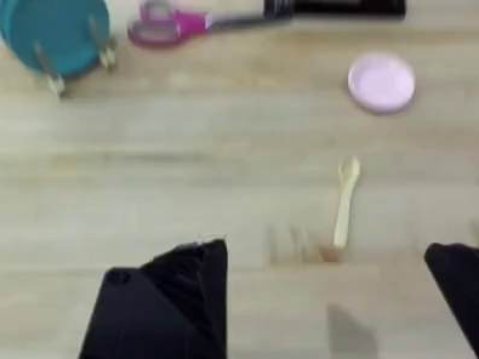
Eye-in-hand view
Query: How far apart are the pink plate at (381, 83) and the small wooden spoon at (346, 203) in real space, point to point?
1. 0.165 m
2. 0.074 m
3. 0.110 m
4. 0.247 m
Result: 1
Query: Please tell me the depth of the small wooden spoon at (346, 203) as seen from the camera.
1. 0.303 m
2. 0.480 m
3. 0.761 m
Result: 2
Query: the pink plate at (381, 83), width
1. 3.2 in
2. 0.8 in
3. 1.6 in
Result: 1
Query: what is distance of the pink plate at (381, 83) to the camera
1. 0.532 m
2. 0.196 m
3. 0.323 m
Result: 1
